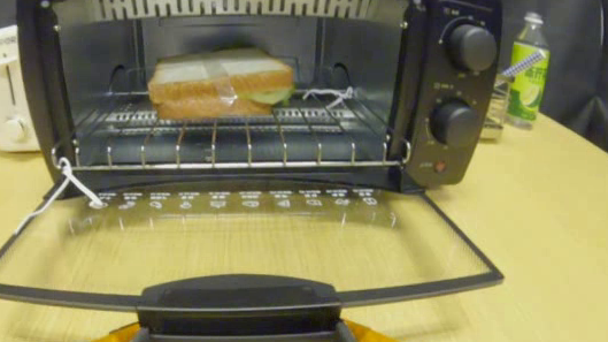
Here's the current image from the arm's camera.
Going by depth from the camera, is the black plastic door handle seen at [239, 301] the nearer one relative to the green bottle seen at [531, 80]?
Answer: yes
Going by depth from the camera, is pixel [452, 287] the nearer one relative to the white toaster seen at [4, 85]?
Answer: yes
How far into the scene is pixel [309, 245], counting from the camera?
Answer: Depth: 23.9cm.
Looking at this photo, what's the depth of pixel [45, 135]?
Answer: Somewhere near 22.5cm.
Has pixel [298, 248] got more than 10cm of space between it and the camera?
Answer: yes
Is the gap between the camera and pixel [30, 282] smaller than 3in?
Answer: no
